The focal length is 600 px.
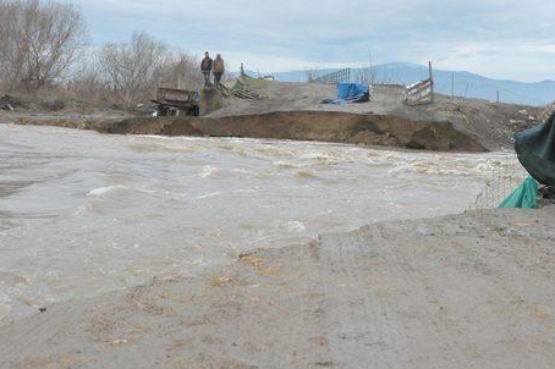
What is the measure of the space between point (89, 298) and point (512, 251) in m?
3.21

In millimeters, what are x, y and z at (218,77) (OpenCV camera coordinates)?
(-2867, -5194, 28864)

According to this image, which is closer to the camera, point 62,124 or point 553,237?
point 553,237

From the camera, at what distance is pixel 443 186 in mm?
11152

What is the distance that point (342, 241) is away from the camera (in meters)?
5.29

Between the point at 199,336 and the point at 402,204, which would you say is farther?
the point at 402,204

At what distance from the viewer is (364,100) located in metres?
26.3

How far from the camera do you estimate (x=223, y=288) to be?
3964 mm

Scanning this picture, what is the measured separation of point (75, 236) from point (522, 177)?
9.71 m

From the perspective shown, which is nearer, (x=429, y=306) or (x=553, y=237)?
(x=429, y=306)

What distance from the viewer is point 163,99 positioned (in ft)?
89.7

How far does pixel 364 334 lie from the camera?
10.1 ft

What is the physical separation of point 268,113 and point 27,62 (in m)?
32.7

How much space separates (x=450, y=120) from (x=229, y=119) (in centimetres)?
893

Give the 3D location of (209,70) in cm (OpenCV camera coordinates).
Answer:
(-322, -544, 2831)

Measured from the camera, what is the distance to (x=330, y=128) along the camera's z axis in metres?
23.0

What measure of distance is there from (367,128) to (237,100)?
339 inches

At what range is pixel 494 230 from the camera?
215 inches

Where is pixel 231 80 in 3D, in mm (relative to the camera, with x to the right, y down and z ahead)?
(-3391, -7767, 44134)

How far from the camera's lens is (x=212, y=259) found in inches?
208

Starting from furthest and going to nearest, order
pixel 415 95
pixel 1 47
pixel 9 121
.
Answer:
pixel 1 47
pixel 9 121
pixel 415 95

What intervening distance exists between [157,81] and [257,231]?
189ft

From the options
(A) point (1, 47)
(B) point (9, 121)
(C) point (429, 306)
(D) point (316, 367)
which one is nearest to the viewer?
(D) point (316, 367)
